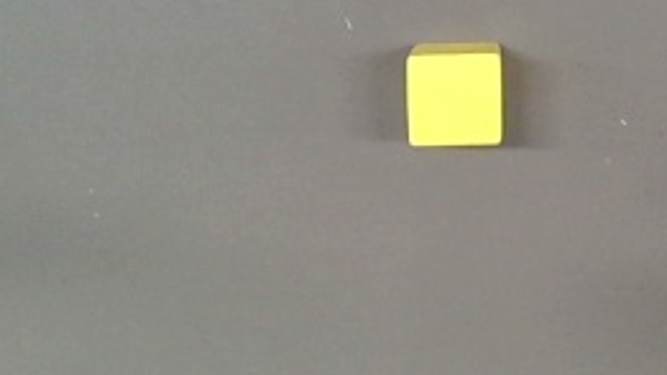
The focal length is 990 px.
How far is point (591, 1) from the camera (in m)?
0.561
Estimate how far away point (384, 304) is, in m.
0.597
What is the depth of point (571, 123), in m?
0.573
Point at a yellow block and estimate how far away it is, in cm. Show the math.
Location: (453, 77)
Edge pixels: (454, 44), (454, 146)
Apparent size = 146 - 44 = 102 px
Real size ≈ 5.4 cm
Distance from the camera = focal length * real size / apparent size = 990 * 5.4 / 102 = 52.4 cm
